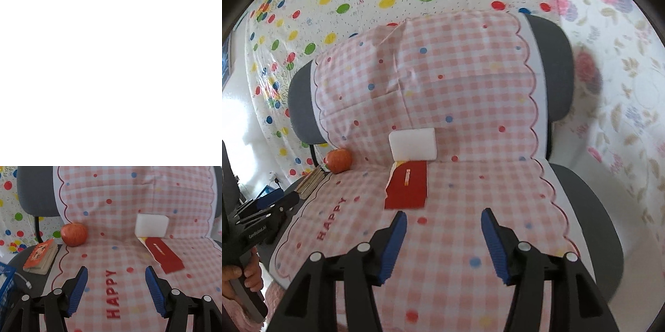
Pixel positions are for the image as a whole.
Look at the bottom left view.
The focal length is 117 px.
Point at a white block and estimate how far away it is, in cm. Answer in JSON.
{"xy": [151, 225], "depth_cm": 34.3}
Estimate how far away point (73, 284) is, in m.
0.086
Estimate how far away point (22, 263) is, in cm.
24.5
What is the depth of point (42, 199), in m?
0.288
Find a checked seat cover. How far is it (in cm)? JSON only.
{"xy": [200, 281], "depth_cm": 22.1}
